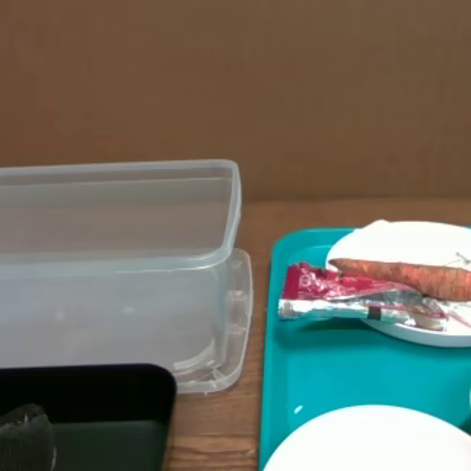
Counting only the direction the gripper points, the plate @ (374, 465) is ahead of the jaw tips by 9.6 cm.
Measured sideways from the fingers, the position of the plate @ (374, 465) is 4.8 cm right.
